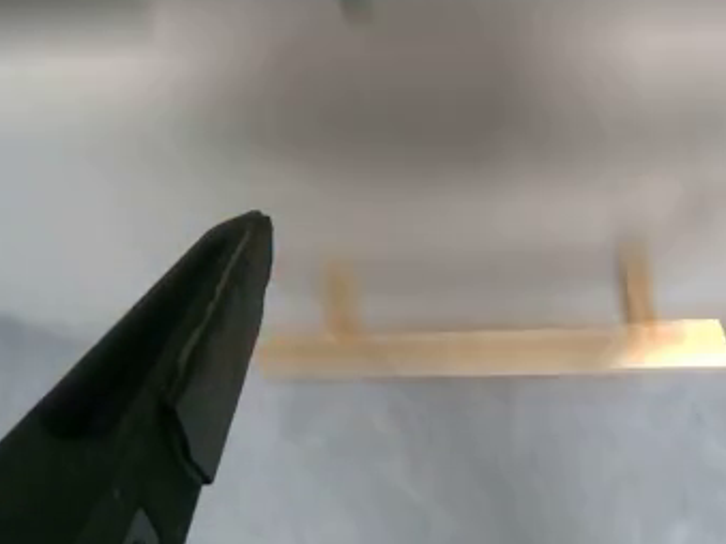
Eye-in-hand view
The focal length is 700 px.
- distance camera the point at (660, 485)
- That's 60.8 centimetres.
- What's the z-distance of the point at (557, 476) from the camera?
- Approximately 63.2 centimetres.
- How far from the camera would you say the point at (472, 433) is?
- It's roughly 66.2 centimetres from the lens.
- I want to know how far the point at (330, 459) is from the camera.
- 68.9 centimetres.
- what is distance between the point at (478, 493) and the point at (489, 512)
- Around 1.9 centimetres.
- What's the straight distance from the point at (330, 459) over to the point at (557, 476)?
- 21.5 centimetres or so.
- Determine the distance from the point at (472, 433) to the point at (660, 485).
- Estimated: 17.9 centimetres.
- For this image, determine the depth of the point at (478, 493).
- About 64.6 centimetres.
